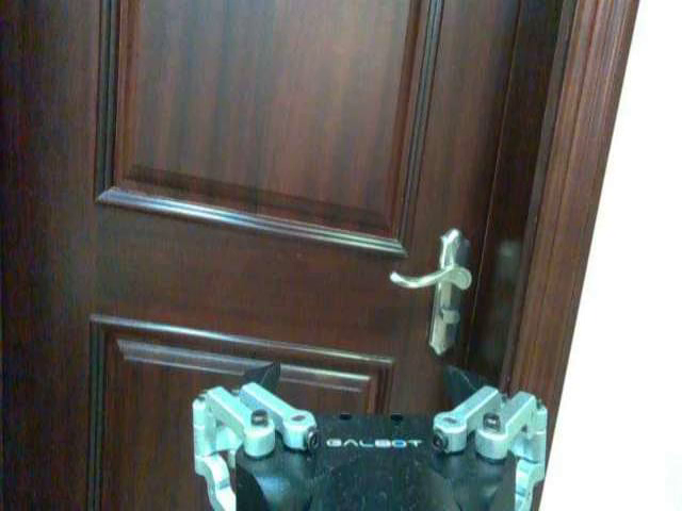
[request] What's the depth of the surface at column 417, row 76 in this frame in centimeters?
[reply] 50.9
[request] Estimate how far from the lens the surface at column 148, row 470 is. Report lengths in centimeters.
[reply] 54.9
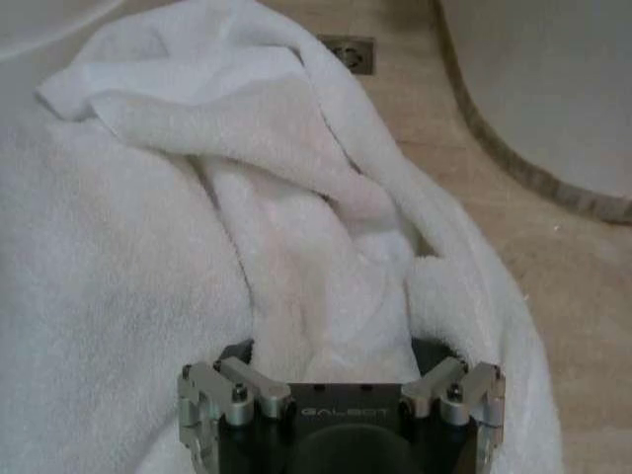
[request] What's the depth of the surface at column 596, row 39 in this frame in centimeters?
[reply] 26.6
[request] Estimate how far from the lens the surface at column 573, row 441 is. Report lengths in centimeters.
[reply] 22.4
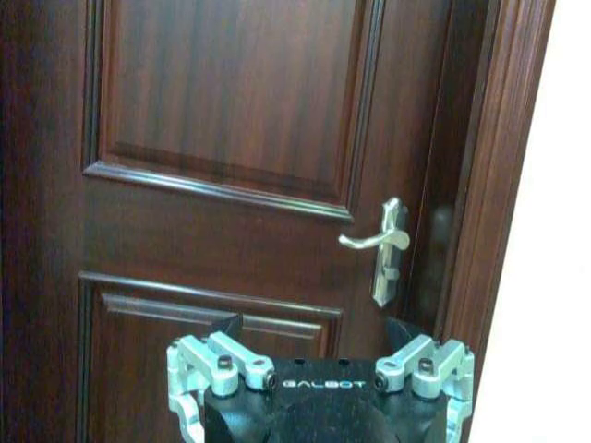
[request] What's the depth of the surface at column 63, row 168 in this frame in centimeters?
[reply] 48.8
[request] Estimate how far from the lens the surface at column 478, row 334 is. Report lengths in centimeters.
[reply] 45.9
